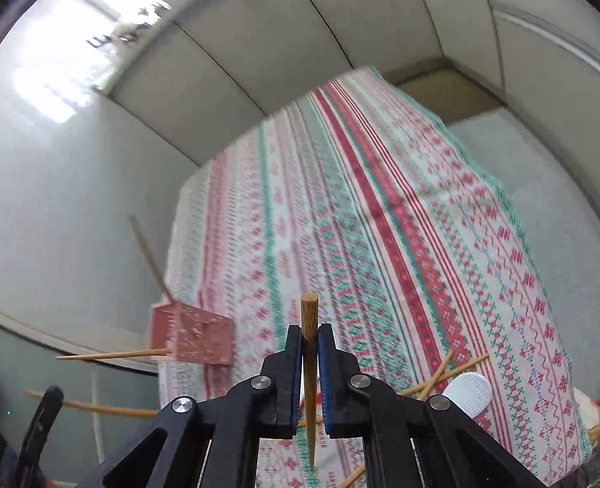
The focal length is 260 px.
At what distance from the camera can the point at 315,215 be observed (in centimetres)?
36.4

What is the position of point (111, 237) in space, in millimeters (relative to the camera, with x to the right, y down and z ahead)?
(-555, -31, 604)

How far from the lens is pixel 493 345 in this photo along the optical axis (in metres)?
0.18

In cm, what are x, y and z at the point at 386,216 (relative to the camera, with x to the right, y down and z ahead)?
(10.4, -3.4, 29.6)

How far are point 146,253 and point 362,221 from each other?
680mm

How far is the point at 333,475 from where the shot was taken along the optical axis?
0.19 m

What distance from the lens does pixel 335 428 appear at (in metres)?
0.06

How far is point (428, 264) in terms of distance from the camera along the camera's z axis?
0.25 m

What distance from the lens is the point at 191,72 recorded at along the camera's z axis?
2.447ft

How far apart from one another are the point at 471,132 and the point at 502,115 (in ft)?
0.56

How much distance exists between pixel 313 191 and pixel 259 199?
0.380 ft

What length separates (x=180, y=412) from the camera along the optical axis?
0.191 feet

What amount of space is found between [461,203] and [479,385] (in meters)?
0.19

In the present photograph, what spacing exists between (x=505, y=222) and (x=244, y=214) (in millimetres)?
409

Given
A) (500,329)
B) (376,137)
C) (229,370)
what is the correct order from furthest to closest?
1. (376,137)
2. (229,370)
3. (500,329)

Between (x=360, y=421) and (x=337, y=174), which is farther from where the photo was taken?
(x=337, y=174)

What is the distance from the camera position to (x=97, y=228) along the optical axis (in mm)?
566

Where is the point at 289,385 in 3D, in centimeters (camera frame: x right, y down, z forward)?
(-0.4, 4.7, 7.6)

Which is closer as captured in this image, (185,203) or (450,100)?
(185,203)

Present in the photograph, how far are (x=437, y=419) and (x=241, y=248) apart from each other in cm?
39.8

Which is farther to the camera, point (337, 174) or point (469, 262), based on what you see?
point (337, 174)

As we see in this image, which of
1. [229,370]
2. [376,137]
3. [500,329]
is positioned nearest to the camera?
[500,329]

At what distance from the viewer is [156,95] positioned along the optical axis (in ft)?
2.57
